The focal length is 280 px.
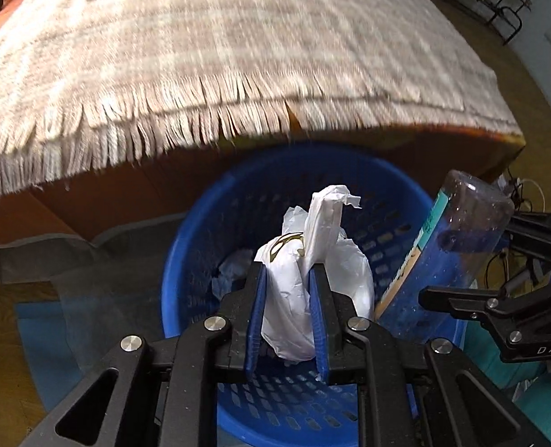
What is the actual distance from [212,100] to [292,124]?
1.90 inches

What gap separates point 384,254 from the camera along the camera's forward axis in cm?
30.7

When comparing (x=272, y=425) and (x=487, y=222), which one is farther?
(x=272, y=425)

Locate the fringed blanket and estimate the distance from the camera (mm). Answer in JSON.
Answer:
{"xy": [241, 31], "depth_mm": 164}

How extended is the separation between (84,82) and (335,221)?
0.551 feet

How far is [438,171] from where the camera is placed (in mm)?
306

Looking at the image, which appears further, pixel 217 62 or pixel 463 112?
pixel 463 112

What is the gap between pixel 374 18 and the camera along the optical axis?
8.77 inches

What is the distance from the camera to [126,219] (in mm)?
243

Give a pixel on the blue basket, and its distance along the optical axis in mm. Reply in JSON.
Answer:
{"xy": [241, 205], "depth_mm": 215}

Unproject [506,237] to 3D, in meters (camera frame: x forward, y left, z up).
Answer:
(0.155, -0.174, -0.015)

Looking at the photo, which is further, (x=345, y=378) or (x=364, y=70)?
(x=364, y=70)

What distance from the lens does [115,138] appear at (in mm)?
123

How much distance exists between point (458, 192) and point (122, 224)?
288 mm

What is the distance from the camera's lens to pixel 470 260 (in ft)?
0.439

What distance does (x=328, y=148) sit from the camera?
20.3cm

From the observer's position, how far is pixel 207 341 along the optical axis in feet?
0.238

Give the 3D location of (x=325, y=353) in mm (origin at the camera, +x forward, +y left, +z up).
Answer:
(73, -14, -38)

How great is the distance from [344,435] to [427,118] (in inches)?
10.78

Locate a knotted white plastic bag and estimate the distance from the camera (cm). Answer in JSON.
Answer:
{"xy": [287, 299], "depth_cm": 11.6}
